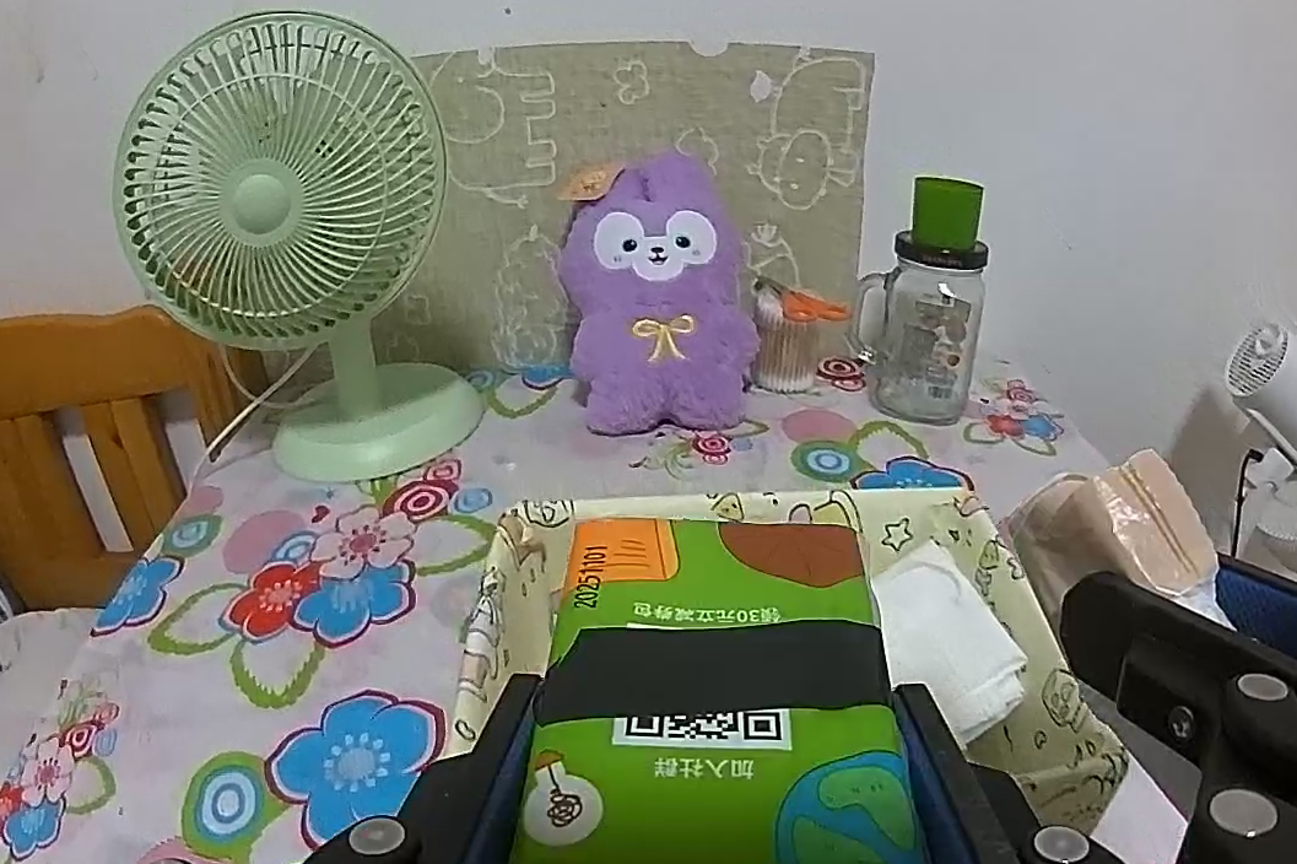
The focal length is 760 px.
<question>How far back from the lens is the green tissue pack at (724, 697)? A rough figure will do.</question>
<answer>10 cm</answer>
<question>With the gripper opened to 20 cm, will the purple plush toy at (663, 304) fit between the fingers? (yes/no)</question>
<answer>yes</answer>
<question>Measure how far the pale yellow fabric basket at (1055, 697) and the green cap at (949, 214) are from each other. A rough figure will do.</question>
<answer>38 cm</answer>
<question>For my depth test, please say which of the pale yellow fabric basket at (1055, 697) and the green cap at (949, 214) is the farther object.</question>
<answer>the green cap</answer>
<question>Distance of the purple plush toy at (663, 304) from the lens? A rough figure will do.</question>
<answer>52 cm</answer>
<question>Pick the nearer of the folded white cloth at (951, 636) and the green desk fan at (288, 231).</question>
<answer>the folded white cloth</answer>
